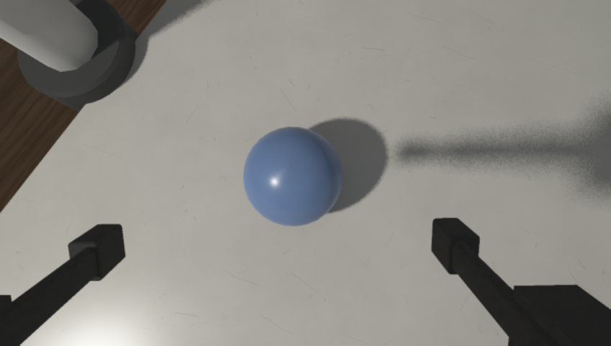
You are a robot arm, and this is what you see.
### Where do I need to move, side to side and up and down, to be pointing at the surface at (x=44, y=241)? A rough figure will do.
The sideways and vertical offset from the gripper's axis to the surface at (x=44, y=241) is 0.19 metres to the left and 0.07 metres down.

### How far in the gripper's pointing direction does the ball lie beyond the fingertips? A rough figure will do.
Along the gripper's pointing direction, the ball lies ahead of the fingertips by 0.10 metres.

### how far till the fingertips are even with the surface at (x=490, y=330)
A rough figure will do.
The along-axis distance from the fingertips to the surface at (x=490, y=330) works out to 0.11 metres.

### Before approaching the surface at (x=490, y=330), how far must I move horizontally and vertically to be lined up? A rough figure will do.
You point straight at the surface at (x=490, y=330) after moving 0.14 metres to the right and 0.11 metres down.

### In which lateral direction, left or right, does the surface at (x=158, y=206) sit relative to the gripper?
To bring the tool in line with the surface at (x=158, y=206), nudge it left.

